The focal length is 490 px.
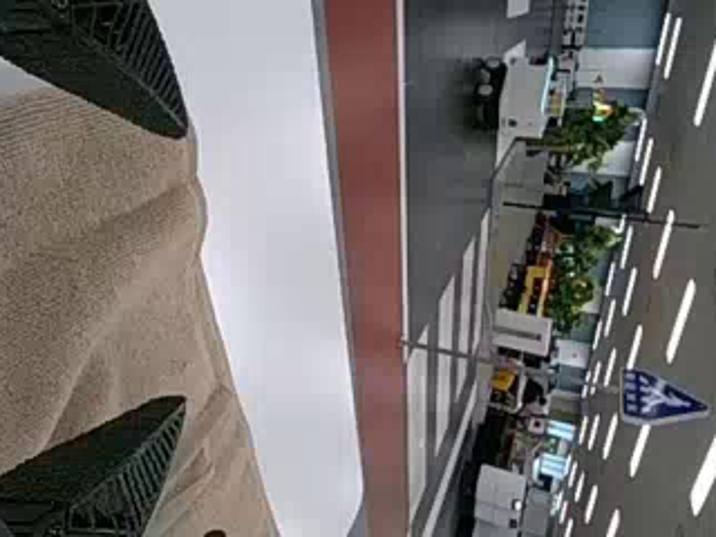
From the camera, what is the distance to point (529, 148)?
812.3 centimetres

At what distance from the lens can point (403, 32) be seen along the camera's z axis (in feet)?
9.64

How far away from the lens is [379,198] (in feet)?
9.72

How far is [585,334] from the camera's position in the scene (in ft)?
37.54

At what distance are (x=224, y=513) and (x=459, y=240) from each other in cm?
482.7

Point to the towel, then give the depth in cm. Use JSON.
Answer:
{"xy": [88, 258], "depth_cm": 24.5}

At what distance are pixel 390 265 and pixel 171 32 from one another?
3065 millimetres

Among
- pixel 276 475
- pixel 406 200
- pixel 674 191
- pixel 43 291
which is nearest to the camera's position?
pixel 43 291

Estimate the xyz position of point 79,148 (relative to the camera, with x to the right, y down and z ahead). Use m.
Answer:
(-0.132, -0.057, 0.234)

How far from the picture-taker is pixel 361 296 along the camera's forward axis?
2.98 m

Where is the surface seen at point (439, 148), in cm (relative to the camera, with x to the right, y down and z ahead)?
(67.9, -99.3, 398.4)

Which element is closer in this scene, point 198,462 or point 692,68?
point 198,462

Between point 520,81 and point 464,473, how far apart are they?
5733 mm

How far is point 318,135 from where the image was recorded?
18.98 inches

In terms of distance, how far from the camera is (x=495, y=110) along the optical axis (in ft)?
15.90

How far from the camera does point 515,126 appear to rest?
15.391 ft

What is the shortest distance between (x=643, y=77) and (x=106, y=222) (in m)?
14.59
